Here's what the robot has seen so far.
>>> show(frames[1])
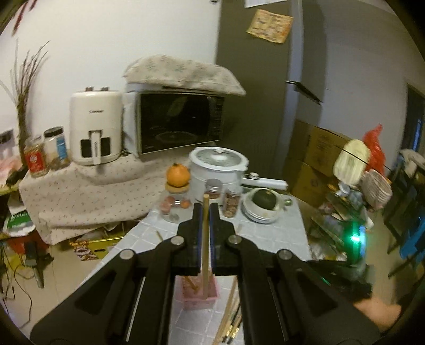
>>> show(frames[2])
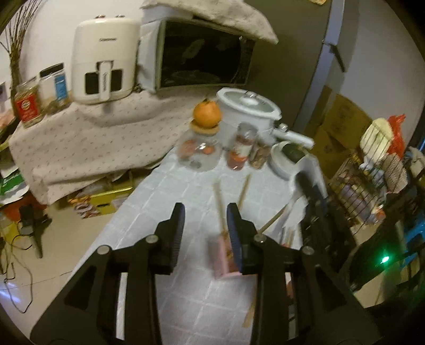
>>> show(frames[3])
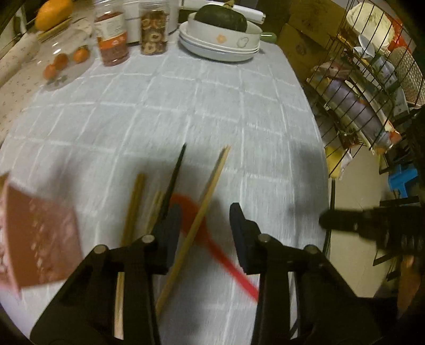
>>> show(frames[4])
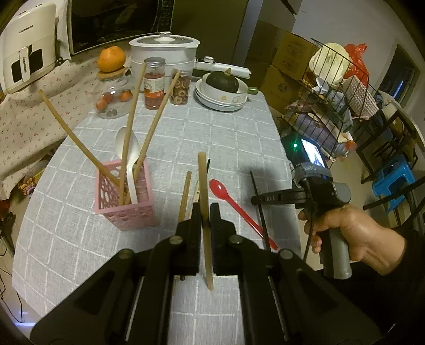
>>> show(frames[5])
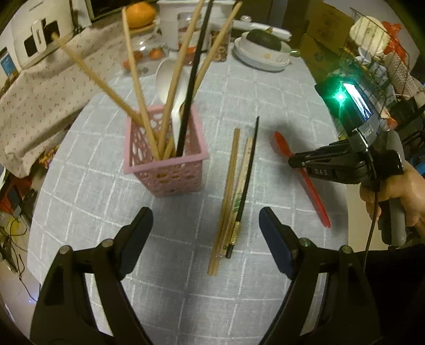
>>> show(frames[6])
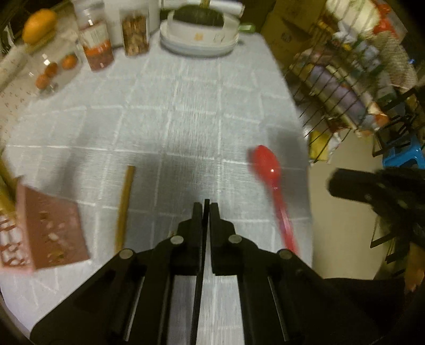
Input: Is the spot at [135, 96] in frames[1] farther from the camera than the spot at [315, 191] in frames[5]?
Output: yes
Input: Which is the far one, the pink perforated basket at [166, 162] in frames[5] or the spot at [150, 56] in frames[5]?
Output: spot at [150, 56] in frames[5]
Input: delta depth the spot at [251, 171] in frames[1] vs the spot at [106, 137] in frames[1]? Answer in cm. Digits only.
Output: 45.1
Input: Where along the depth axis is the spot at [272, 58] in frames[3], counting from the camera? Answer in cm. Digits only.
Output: 32.1
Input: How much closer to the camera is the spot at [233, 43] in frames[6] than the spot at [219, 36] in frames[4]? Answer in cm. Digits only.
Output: 34.2
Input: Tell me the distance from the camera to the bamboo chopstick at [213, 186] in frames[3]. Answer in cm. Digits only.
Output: 16.6
